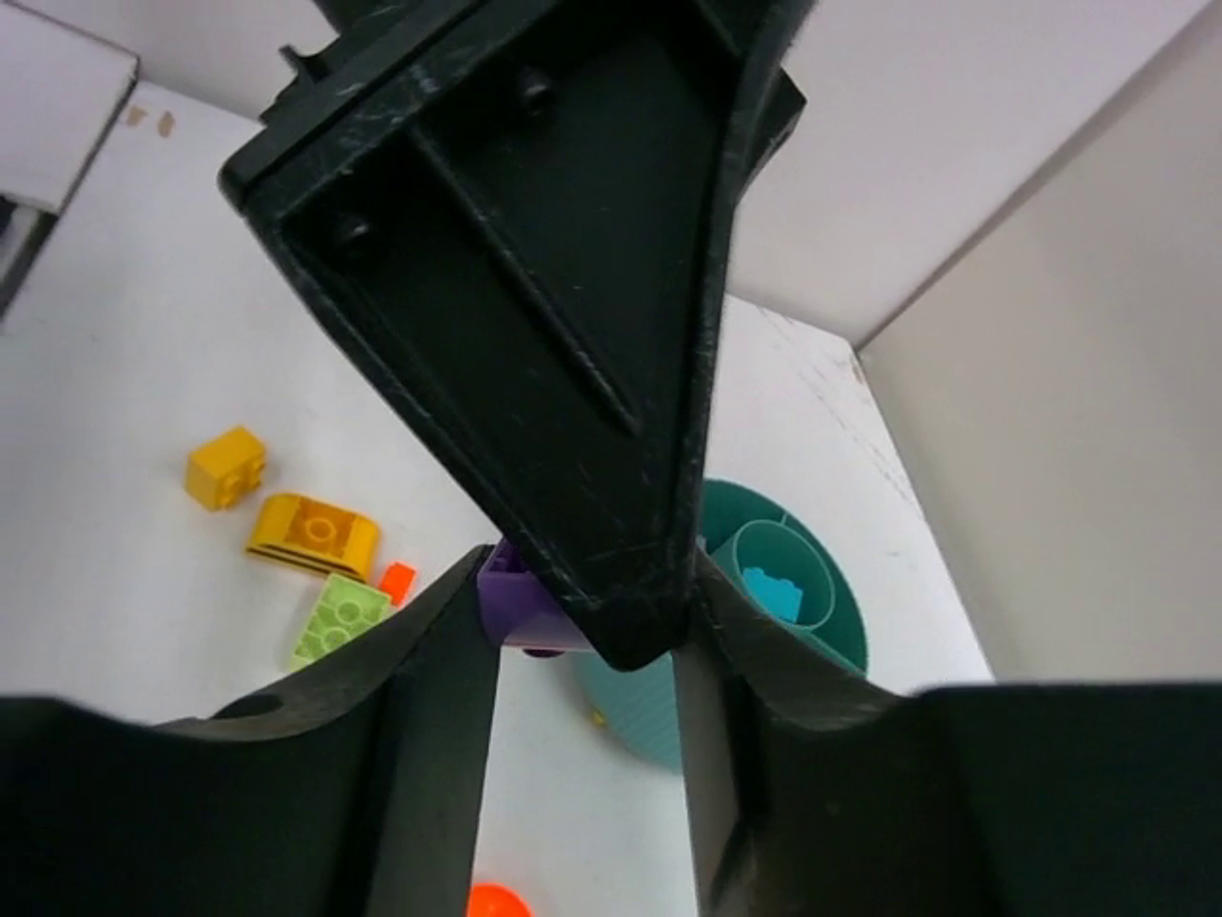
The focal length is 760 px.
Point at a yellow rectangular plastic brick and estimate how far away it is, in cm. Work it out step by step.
Position in the image: (226, 467)
Endpoints: (188, 491), (264, 449)
Apparent span = √((264 − 188)² + (491 − 449)²) = 87 px
True span ≈ 4.3 cm
Depth = focal length × true span / apparent span = 760 × 4.3 / 87 = 37.6 cm
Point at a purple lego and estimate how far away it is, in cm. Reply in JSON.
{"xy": [520, 612], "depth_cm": 12.6}
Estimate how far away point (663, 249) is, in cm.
10.3
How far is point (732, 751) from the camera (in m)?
0.07
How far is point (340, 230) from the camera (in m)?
0.10
